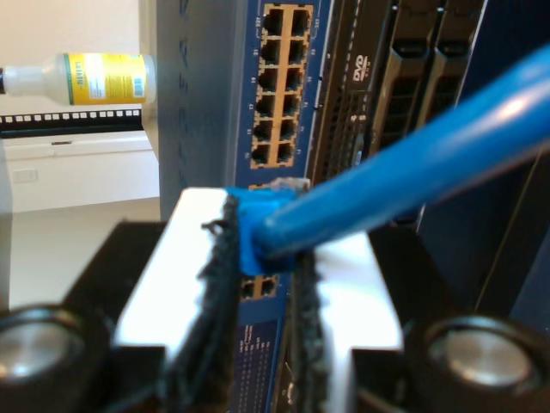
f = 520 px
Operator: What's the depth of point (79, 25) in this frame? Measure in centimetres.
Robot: 241.5 centimetres from the camera.
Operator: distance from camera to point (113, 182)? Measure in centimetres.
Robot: 336.8 centimetres.
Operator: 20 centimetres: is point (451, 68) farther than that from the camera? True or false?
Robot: true
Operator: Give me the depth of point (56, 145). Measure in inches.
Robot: Point (56, 145) sits about 123.5 inches away.
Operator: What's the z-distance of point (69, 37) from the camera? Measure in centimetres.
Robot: Roughly 241.9 centimetres.
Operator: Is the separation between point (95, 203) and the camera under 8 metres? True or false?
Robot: true
